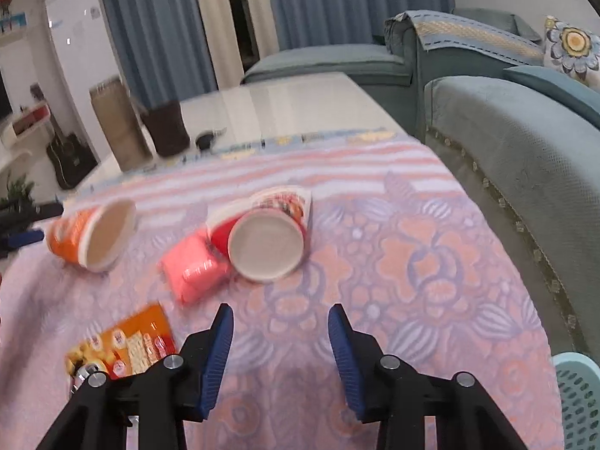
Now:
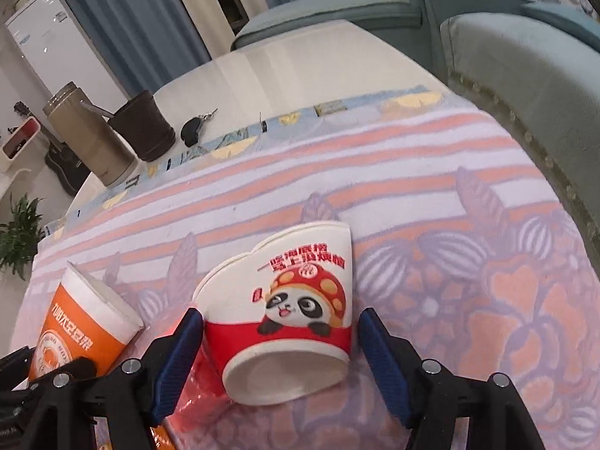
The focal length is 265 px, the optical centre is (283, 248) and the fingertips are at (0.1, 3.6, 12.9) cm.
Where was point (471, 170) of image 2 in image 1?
[397, 172]
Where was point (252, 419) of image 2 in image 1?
[234, 296]
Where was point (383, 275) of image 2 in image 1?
[329, 217]
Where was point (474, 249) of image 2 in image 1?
[389, 208]
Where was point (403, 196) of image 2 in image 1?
[349, 181]
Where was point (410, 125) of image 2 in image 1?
[364, 149]
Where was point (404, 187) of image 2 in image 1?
[351, 178]
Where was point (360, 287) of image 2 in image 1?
[314, 223]
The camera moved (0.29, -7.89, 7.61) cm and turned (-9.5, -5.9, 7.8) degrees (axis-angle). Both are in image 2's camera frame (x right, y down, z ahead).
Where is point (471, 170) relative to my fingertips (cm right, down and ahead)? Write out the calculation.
In image 1: (397, 172)
Lens distortion: large, but it has little effect on this depth
Without the rotation = (397, 172) rotated by (9.5, 5.9, -7.8) degrees = (424, 97)
Disparity in y = 97 - 170 = -73 px
Pixels from centre = 97 - 248 = -151 px
Depth = (focal length * move down - pixels from centre * move ahead) / disparity = (265 * (-7.89) - (-151) * 7.61) / (-73) = (-2090.85 - (-1149.11)) / (-73) = -941.74 / (-73) = 12.9 cm
Right of the camera: about 11.8 cm
Down from the camera: about -4.9 cm
From the fingertips = (right, down, depth) - fingertips = (11.8, -4.9, 12.9) - (0.1, 3.6, 12.9) = (11.7, -8.5, 0.0) cm
Between the fingers? no
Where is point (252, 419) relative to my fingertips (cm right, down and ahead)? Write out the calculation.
In image 1: (234, 296)
Lens distortion: too large to triangulate
Depth: about 11.0 cm
Right of the camera: about -1.5 cm
Down from the camera: about 8.4 cm
From the fingertips = (right, down, depth) - fingertips = (-1.5, 8.4, 11.0) - (0.1, 3.6, 12.9) = (-1.6, 4.8, -1.9) cm
Between the fingers? no
